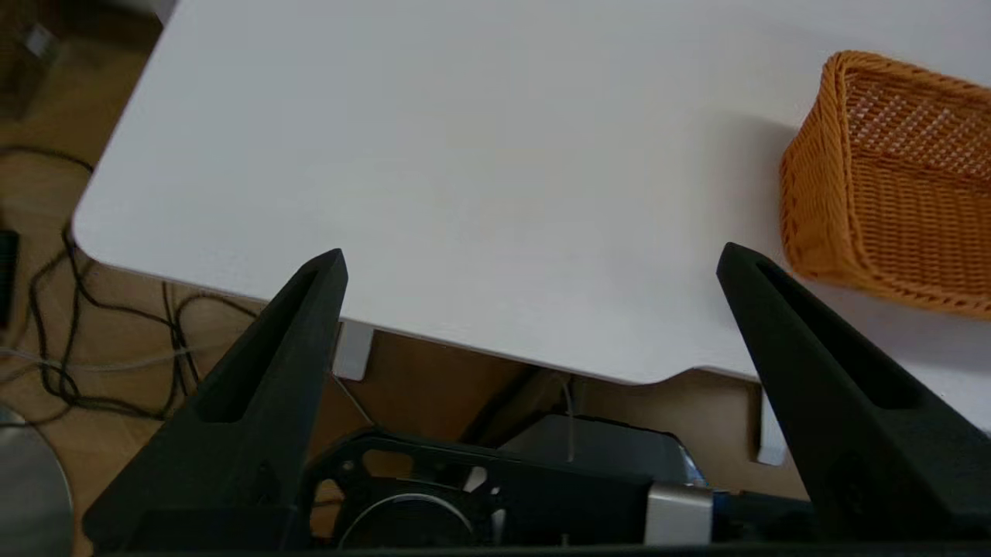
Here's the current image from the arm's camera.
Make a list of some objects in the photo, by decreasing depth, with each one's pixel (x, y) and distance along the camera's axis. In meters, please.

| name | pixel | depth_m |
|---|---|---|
| black cable | [68, 390] | 0.949 |
| brown wicker basket | [886, 180] | 0.465 |

